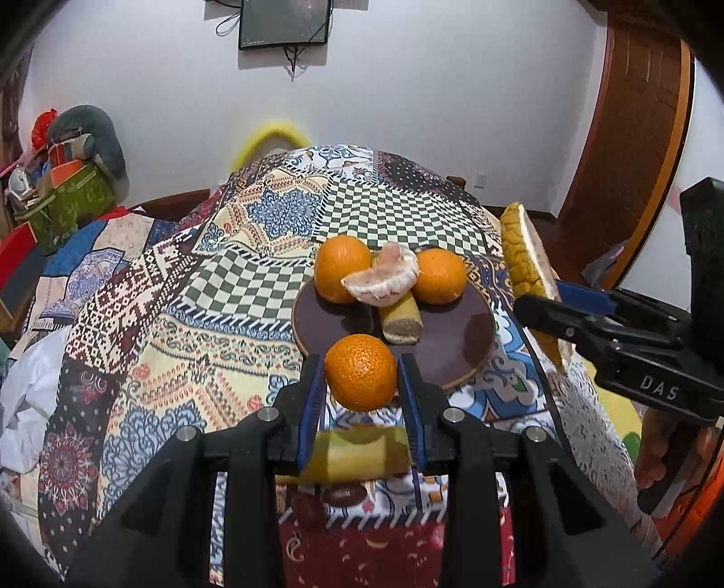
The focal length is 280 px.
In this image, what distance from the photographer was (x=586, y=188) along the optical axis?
1.48 metres

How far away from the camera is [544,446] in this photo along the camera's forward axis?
0.187ft

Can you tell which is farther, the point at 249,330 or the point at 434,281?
the point at 434,281

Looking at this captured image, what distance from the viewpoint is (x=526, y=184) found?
1678 millimetres

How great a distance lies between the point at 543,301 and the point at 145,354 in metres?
0.29

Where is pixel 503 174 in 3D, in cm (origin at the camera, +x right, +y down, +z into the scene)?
(94.9, -79.5, 158.9)

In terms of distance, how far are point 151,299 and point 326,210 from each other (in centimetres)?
29.7

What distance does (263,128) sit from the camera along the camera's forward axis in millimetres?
1122

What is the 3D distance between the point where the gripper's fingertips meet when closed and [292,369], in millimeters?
106

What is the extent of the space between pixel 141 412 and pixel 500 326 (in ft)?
1.13

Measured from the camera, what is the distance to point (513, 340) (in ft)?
0.82

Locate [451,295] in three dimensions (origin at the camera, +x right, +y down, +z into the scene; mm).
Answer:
(88, 3, 267)

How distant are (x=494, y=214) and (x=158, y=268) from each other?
6.613ft

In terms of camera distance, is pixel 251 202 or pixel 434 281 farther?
pixel 251 202

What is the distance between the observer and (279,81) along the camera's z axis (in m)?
0.97

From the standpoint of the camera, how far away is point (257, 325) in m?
0.25

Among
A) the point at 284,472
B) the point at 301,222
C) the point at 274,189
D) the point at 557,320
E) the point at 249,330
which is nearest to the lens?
the point at 284,472

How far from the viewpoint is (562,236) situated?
1805mm

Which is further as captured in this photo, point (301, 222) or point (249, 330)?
point (301, 222)

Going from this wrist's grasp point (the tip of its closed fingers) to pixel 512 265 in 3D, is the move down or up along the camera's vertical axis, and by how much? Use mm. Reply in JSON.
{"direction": "up", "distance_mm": 50}

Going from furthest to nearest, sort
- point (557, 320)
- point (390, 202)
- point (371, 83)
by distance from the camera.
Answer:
point (371, 83), point (390, 202), point (557, 320)

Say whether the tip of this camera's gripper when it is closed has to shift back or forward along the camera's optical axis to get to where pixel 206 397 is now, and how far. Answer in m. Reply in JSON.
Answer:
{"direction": "forward", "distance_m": 0.053}

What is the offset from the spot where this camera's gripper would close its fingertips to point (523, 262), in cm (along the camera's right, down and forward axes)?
(9.2, -5.2, 0.9)

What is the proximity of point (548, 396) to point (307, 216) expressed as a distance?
1.286 feet

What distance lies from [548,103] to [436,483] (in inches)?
82.31

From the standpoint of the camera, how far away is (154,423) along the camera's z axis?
14.9 cm

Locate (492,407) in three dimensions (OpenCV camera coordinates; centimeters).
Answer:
(10.7, 9.5, 19.7)
